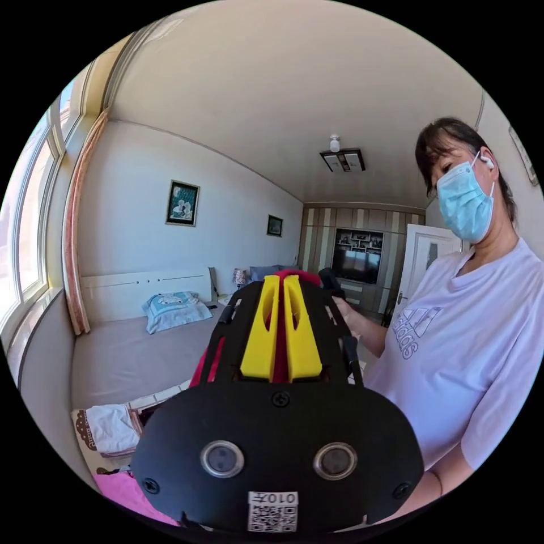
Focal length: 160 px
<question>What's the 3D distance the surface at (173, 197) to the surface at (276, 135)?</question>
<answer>1.67 metres</answer>
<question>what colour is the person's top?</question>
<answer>pale lavender or white</answer>
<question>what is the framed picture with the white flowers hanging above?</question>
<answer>the bed</answer>
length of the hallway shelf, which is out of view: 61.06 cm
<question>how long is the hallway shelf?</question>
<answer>the hallway shelf is 61.06 cm long.</answer>
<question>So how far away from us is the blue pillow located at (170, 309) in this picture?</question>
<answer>1.62 metres</answer>
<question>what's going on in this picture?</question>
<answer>a person wearing a face mask stands in a bedroom next to a black gripper with yellow jaws, with a bed by the window and a tv on the far wall.</answer>
